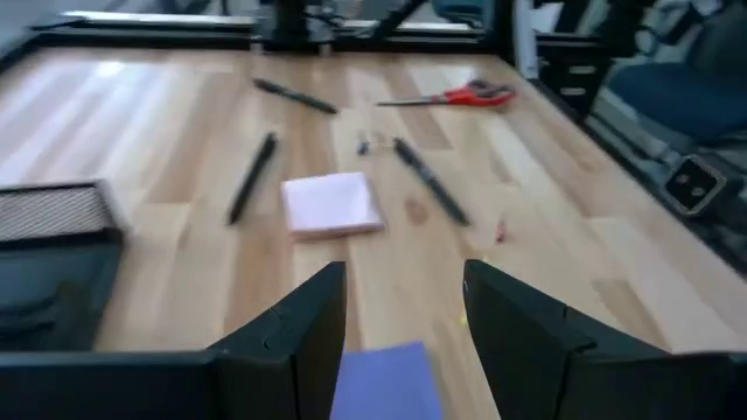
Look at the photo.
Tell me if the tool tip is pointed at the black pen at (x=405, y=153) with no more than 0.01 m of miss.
No.
